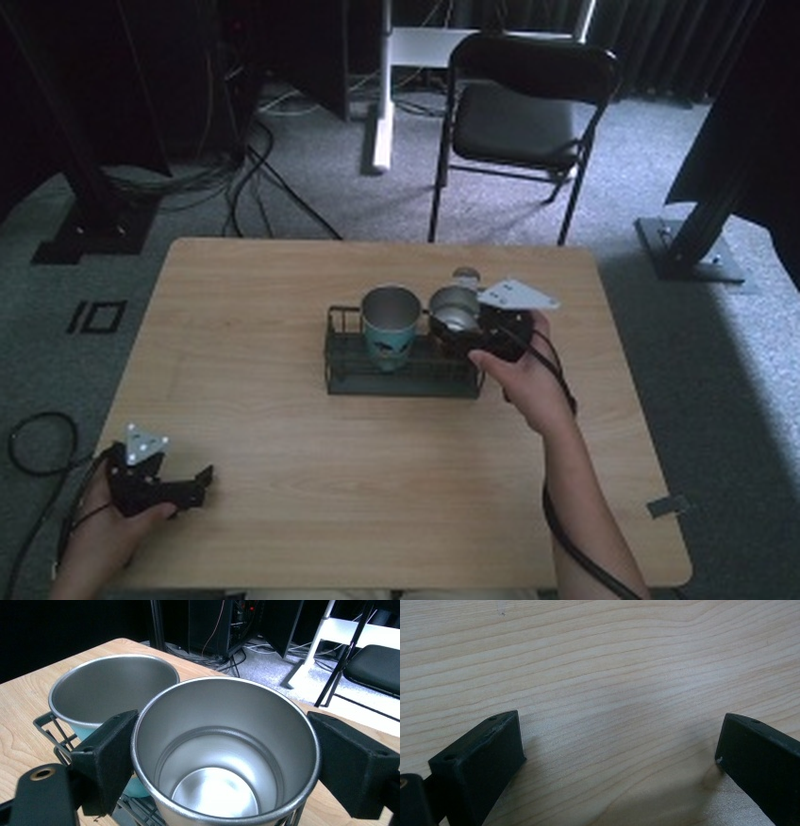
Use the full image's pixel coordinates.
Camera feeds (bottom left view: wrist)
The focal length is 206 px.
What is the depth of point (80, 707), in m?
0.156
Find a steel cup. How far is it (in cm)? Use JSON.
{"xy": [222, 788], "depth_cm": 12.2}
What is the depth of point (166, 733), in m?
0.103
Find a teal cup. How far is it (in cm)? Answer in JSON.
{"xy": [108, 689], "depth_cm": 17.6}
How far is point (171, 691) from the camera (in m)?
0.096
